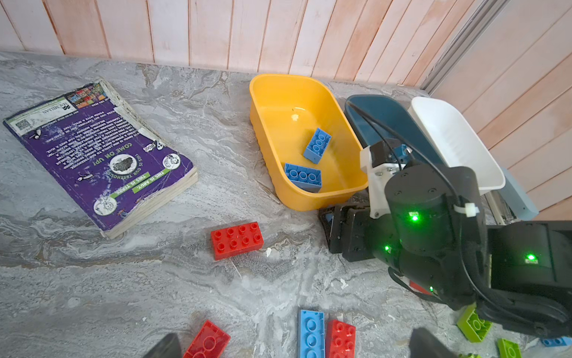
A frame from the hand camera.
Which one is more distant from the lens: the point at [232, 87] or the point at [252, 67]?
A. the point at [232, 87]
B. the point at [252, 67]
B.
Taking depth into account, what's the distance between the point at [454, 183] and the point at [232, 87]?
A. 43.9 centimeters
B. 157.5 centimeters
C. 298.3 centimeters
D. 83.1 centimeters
A.
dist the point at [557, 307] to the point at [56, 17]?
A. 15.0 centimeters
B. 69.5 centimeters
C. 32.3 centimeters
B.
